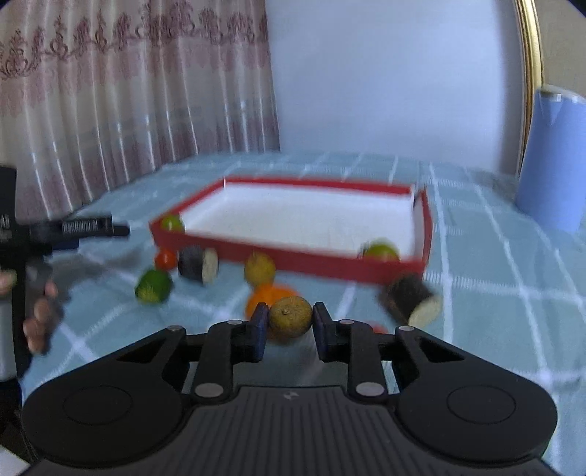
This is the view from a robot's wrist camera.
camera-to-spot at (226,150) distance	128.2 centimetres
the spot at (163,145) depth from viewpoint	104.0 centimetres
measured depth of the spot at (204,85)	103.9 centimetres
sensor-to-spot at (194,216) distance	38.9 centimetres
